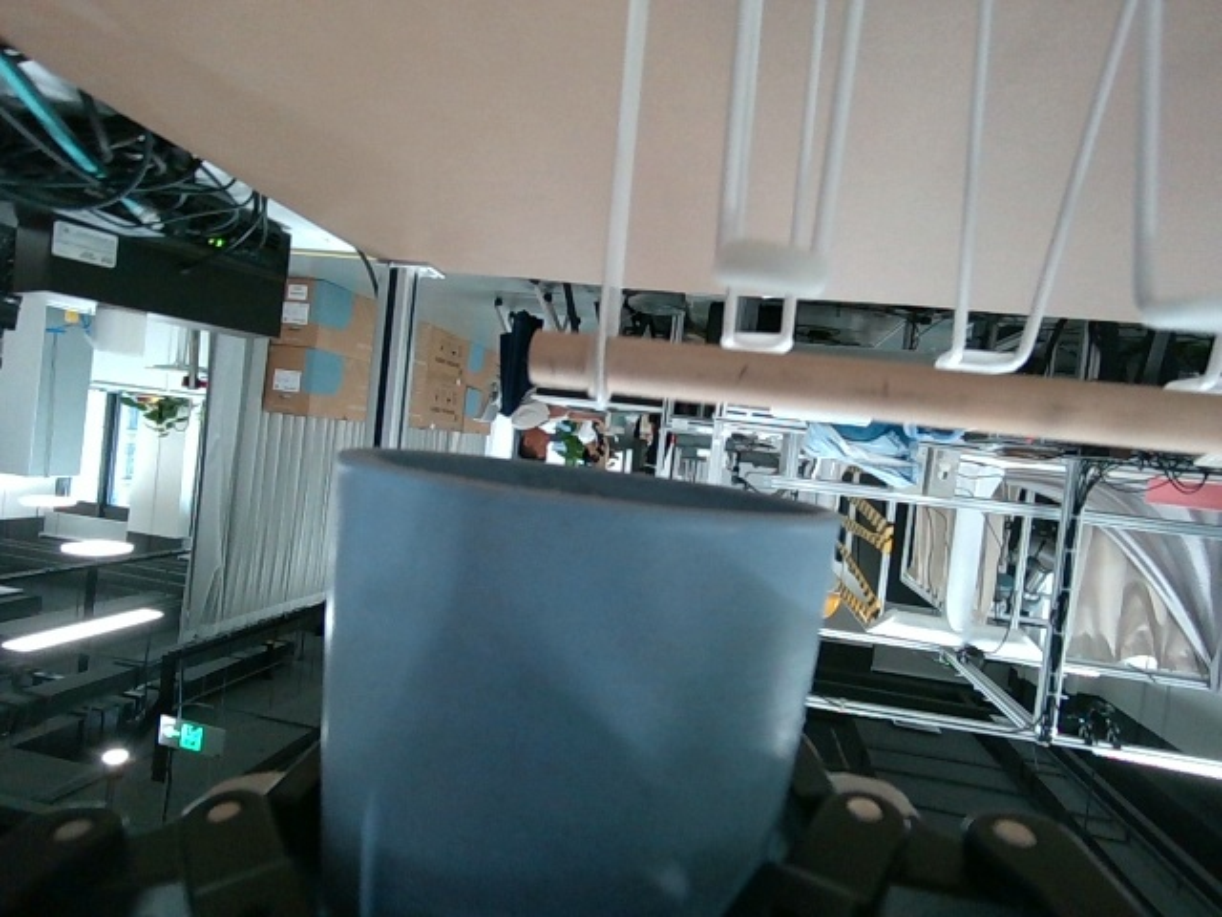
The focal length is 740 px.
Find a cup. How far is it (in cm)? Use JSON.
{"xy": [573, 688], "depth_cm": 10.0}
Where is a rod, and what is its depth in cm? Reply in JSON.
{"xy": [879, 390], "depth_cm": 16.5}
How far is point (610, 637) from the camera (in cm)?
10.0
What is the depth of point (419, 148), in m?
0.510
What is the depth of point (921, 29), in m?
0.313
